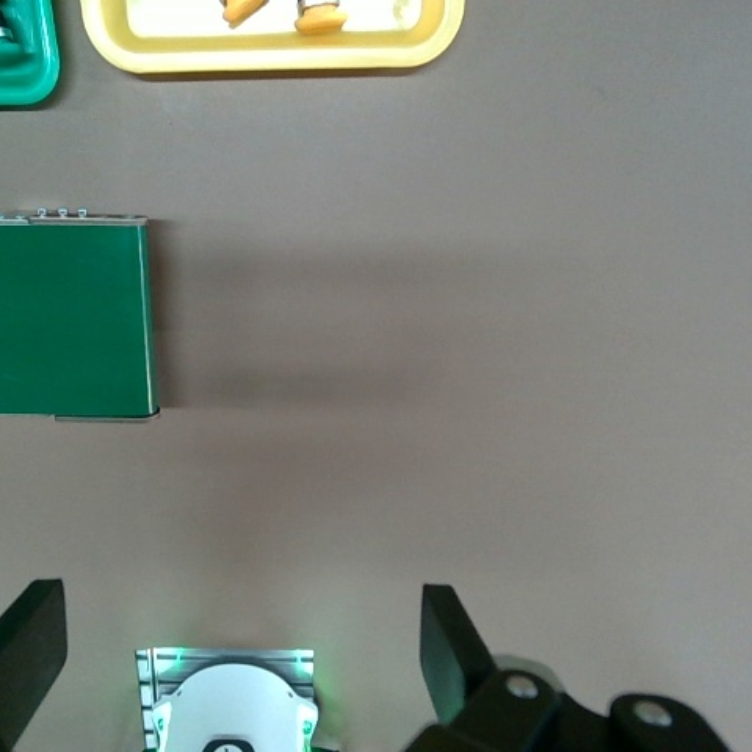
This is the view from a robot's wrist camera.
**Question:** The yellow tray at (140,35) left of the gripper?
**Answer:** Yes

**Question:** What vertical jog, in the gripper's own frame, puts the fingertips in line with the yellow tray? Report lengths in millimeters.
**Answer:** Up 278 mm

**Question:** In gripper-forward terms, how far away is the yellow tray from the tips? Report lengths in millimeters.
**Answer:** 313 mm

